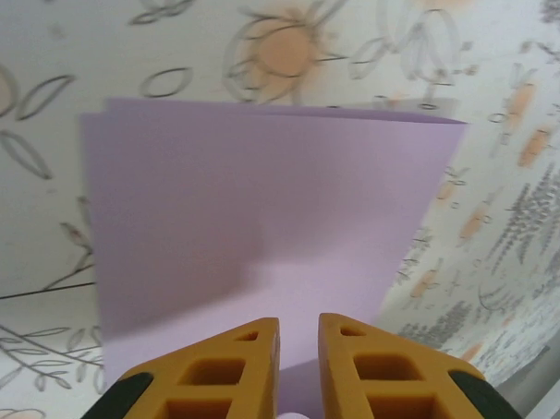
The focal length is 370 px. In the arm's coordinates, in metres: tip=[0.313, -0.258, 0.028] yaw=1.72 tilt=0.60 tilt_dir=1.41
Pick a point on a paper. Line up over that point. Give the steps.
Paper: at (259, 217)
Where the gripper would land: (265, 288)
Gap right in the picture ≈ 0.000 m
Gap up in the picture ≈ 0.026 m
Picture right, in the arm's axes = (cos(yaw), sin(yaw)) = (cos(1.72), sin(1.72)) = (-0.149, 0.989)
Picture up, in the arm's axes = (-sin(yaw), cos(yaw)) = (-0.989, -0.149)
Move = gap right · picture right + gap up · picture up = 0.000 · (-0.149, 0.989) + 0.026 · (-0.989, -0.149) = (-0.026, -0.004) m
Goal = tip + move = (0.313, -0.258) + (-0.026, -0.004) = (0.287, -0.262) m
Distance to move = √((-0.026)² + (-0.004)²) = 0.026 m
Lined up before moving (within 0.02 m)? 0.026 ≥ 0.02, so no
